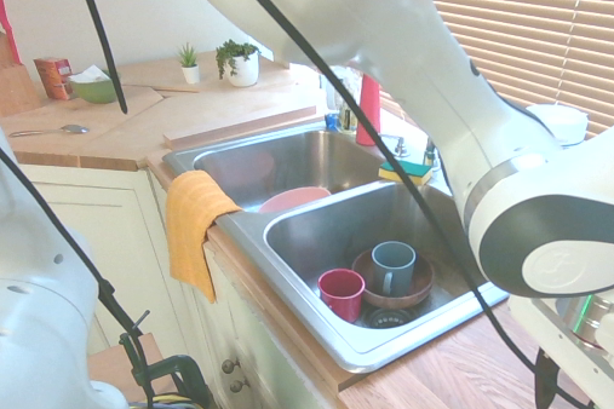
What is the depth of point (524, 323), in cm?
49.8
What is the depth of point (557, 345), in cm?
46.0
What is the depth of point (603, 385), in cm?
41.7
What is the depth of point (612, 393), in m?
0.41
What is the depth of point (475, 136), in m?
0.38
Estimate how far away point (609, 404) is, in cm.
41.6
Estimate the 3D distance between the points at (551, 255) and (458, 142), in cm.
13.3
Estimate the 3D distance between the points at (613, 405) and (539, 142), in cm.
23.7
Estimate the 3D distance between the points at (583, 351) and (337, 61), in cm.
33.1
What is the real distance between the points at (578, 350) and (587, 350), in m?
0.01
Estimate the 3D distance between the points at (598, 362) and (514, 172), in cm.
20.4
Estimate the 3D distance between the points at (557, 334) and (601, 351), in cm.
4.8
